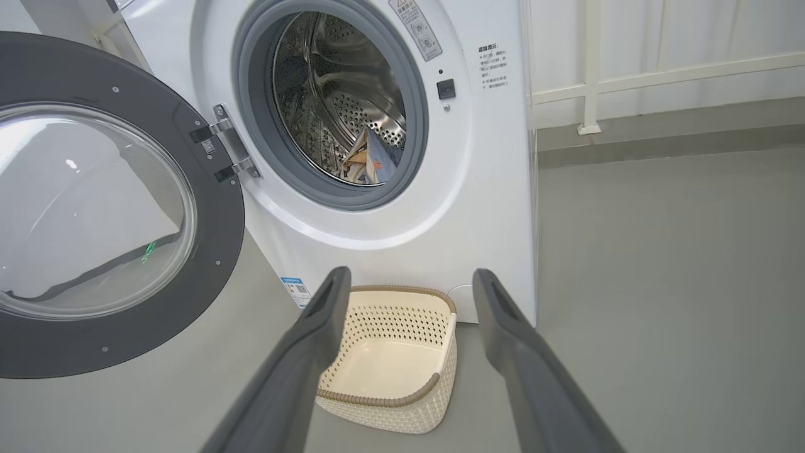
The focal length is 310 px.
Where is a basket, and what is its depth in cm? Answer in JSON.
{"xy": [387, 379], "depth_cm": 54.1}
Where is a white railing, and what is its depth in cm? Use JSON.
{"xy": [585, 90], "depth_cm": 79.2}
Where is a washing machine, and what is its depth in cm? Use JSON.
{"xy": [166, 158], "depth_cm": 43.3}
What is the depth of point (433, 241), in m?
0.484
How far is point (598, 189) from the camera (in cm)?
83.1
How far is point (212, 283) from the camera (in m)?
0.505
